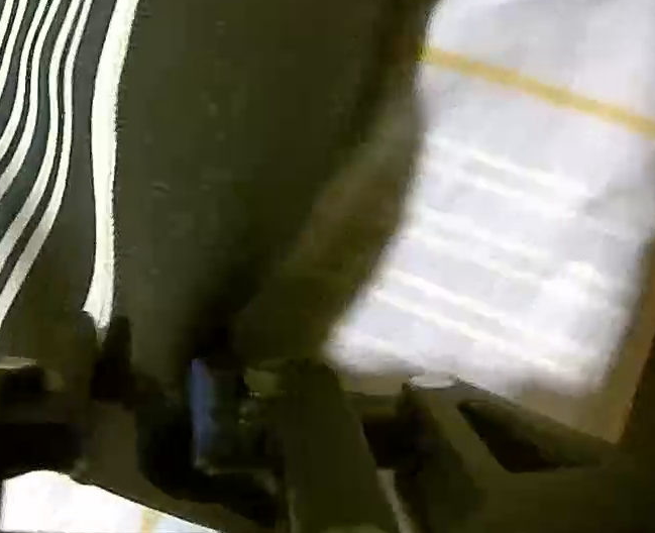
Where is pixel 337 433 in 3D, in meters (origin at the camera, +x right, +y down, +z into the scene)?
(0.002, 0.020, 0.088)

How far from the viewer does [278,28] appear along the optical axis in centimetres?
14.6

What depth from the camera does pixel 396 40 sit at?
153 mm

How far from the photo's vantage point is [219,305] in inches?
5.89

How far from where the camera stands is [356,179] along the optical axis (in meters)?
0.16

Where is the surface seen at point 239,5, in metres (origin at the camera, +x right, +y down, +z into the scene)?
(-0.017, -0.052, 0.145)

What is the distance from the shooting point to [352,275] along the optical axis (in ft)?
0.52

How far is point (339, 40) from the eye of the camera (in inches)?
5.83

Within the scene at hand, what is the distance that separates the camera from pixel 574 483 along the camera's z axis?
76 mm

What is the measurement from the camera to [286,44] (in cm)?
14.6

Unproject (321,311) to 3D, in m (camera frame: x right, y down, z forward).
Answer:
(-0.001, 0.009, 0.159)

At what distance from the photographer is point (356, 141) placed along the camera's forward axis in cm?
15.6
